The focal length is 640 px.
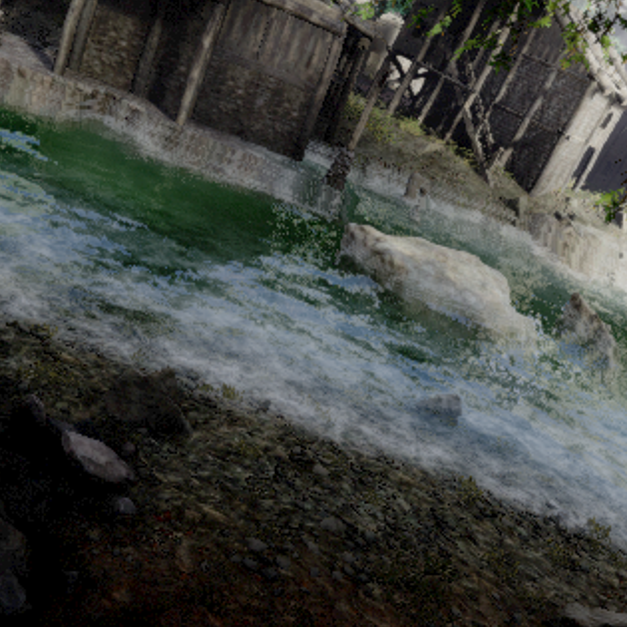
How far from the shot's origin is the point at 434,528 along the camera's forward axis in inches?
341

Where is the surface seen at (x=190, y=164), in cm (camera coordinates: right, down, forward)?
(-482, -576, 2459)

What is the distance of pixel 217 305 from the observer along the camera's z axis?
14859 mm

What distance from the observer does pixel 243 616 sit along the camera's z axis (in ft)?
18.2

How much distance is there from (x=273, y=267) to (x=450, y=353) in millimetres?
5672

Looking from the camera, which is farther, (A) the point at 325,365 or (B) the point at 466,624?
(A) the point at 325,365

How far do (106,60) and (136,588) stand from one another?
24.4m

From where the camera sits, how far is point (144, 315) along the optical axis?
12581mm

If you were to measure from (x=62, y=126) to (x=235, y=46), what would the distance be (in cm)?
761

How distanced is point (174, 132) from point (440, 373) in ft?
46.2

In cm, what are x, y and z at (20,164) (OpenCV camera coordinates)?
(-867, -440, 1851)

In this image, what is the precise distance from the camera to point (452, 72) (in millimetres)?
37257

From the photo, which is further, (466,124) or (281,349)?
(466,124)

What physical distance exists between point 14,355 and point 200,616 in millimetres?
5257

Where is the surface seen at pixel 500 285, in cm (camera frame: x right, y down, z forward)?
(613, -90, 2140)

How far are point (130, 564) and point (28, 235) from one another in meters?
10.5

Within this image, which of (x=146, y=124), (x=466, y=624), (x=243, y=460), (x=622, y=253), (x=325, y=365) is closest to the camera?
(x=466, y=624)

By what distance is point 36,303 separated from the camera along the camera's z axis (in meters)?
11.1

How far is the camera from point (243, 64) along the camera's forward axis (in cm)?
2587

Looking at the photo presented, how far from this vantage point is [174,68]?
25.6 meters

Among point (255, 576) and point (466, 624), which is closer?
point (255, 576)

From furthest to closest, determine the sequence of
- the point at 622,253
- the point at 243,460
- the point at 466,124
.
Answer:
the point at 466,124 → the point at 622,253 → the point at 243,460

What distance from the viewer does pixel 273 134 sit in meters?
27.3
